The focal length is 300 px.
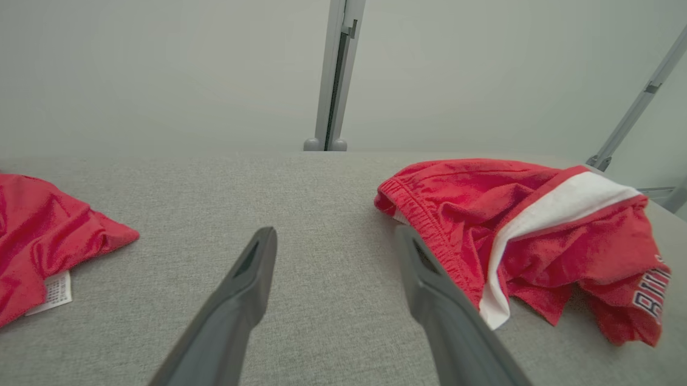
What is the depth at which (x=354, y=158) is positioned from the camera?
42.7cm

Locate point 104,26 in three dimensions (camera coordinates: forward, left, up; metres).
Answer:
(0.505, 0.409, 0.287)

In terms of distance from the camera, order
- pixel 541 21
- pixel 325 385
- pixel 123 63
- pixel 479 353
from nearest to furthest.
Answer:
pixel 479 353 → pixel 325 385 → pixel 123 63 → pixel 541 21

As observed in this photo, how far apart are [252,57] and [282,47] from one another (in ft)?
0.208

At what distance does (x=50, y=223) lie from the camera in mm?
216

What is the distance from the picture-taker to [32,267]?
170mm

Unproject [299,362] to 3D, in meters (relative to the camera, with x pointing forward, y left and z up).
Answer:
(0.172, 0.027, -0.103)

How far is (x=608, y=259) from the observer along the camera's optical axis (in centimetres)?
19.5

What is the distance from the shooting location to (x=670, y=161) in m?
1.164

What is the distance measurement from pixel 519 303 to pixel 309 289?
0.173 meters

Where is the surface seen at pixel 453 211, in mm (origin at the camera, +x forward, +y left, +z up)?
(219, -81, -14)

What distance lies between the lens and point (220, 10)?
0.545 m

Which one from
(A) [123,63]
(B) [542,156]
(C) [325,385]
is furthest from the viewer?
(B) [542,156]

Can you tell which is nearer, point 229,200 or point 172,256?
point 172,256

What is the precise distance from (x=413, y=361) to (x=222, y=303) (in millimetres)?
158

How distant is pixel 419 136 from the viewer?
82.8 centimetres

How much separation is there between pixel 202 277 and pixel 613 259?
0.287m

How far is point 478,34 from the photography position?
2.311 feet

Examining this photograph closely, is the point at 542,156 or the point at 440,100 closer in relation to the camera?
the point at 542,156

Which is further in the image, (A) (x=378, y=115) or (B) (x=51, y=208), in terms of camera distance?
(A) (x=378, y=115)

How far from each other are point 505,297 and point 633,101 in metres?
1.169

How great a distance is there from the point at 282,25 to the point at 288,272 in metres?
0.532

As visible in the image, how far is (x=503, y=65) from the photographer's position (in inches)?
30.19
